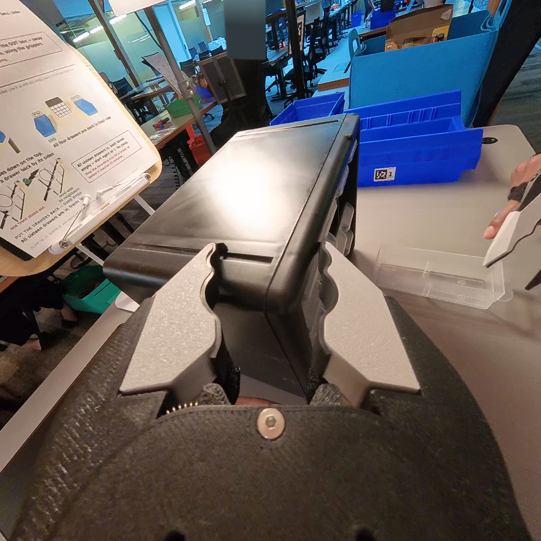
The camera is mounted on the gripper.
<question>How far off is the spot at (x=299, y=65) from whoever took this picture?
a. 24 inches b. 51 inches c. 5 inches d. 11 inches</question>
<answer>b.</answer>
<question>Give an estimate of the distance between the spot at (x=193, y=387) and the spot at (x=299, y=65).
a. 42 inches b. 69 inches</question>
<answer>b.</answer>
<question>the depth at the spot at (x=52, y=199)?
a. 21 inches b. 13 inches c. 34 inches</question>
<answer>b.</answer>
